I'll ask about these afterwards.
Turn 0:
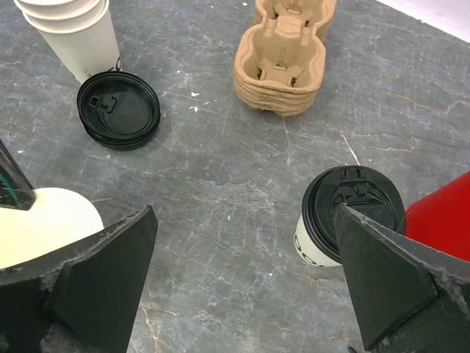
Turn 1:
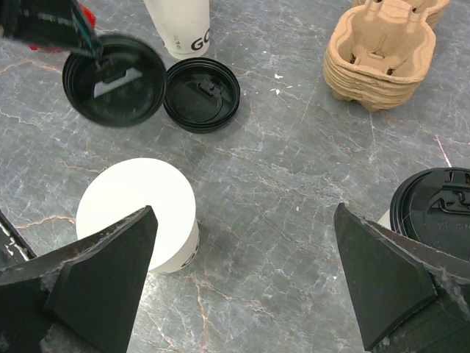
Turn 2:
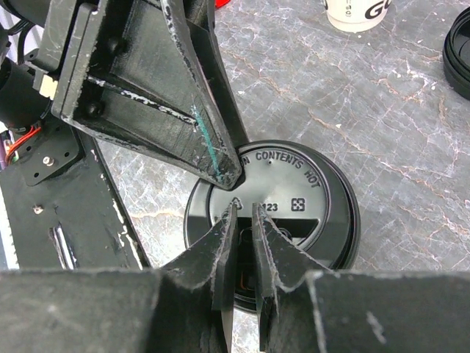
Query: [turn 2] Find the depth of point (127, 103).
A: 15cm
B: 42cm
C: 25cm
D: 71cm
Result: A
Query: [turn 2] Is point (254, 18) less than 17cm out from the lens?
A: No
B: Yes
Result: A
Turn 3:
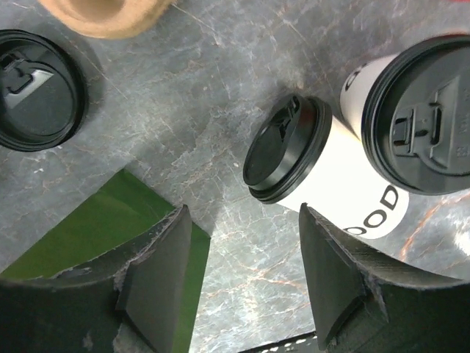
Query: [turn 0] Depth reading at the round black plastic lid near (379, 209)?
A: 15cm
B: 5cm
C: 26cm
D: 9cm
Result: C
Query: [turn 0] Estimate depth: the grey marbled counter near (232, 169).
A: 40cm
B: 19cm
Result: A
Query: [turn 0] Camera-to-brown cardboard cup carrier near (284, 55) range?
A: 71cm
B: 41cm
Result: B
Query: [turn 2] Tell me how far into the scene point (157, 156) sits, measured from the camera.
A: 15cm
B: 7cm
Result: A
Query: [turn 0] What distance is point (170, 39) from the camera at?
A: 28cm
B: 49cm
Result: B
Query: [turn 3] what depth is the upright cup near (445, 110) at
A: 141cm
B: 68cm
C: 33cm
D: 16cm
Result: D
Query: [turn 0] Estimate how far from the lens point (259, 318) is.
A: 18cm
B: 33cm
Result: B
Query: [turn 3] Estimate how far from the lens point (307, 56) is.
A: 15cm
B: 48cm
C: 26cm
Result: C
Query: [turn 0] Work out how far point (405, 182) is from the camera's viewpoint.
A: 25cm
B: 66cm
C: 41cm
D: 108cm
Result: C
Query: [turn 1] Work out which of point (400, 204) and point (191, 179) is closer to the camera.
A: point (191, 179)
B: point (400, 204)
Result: B
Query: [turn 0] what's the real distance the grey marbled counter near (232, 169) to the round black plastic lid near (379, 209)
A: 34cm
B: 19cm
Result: B
